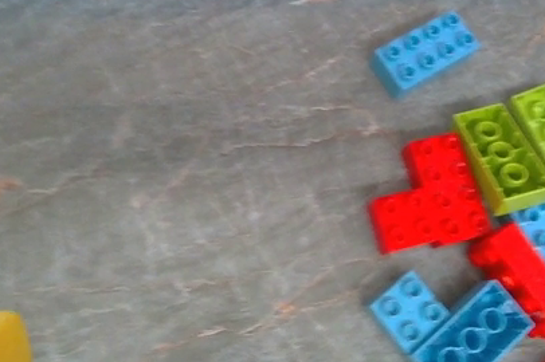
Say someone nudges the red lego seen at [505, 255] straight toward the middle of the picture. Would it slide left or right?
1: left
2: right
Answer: 1
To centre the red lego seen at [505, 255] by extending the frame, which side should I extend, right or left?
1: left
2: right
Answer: 2
